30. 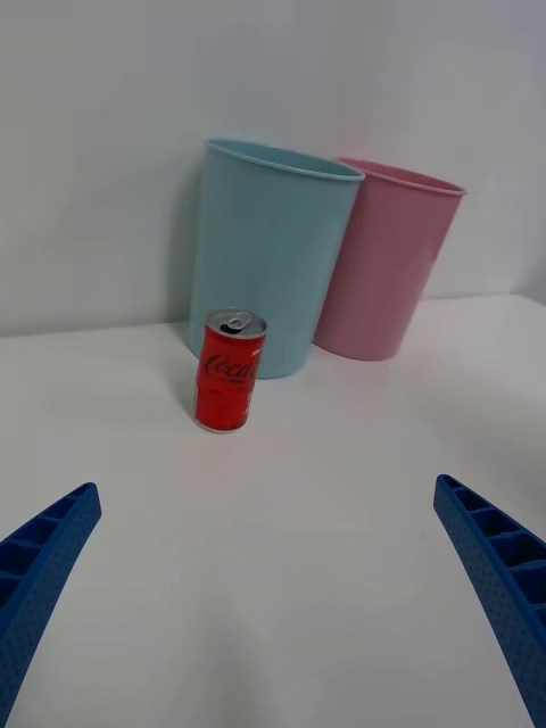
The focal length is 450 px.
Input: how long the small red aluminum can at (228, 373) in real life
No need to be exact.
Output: 11cm
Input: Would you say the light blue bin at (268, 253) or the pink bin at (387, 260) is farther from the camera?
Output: the pink bin
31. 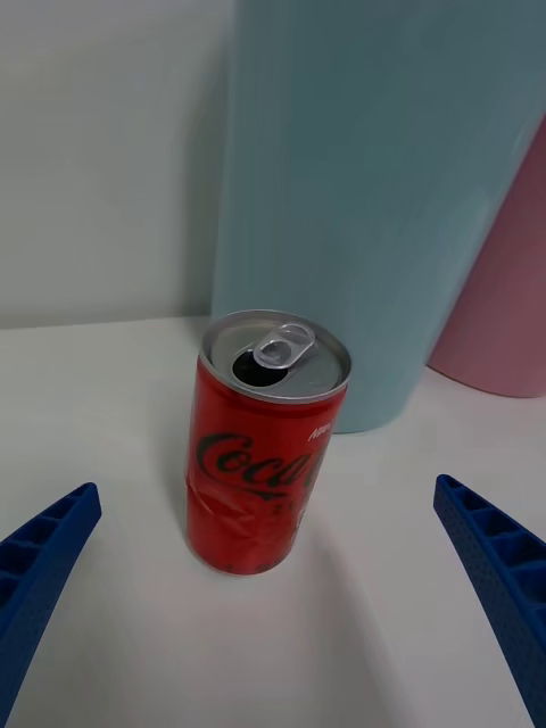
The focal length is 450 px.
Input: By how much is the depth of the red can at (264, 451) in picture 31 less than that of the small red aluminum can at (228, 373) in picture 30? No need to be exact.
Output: 23cm
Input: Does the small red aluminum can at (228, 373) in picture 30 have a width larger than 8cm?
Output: no
